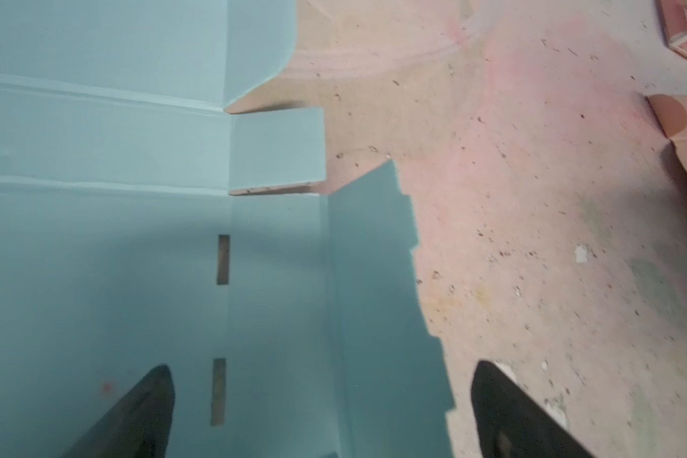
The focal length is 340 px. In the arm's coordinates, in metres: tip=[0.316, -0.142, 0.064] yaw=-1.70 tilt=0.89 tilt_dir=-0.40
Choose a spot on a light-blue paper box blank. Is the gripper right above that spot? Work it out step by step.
Light-blue paper box blank: at (63, 19)
Going straight down, the gripper lands at: (273, 362)
Offset right in the image ≈ -0.107 m
Offset up in the image ≈ 0.140 m
Image right, in the arm's axes = (cos(yaw), sin(yaw)) = (cos(-1.70), sin(-1.70)) = (-0.129, -0.992)
Image up, in the arm's axes = (-sin(yaw), cos(yaw)) = (0.992, -0.129)
Move = offset right · image right + offset up · image up = -0.107 · (-0.129, -0.992) + 0.140 · (0.992, -0.129) = (0.153, 0.088) m
New position = tip + move = (0.316, -0.142) + (0.153, 0.088) = (0.469, -0.054) m
Length of the move = √(0.153² + 0.088²) = 0.177 m
Lined up (within 0.02 m)? 0.177 ≥ 0.02, so no
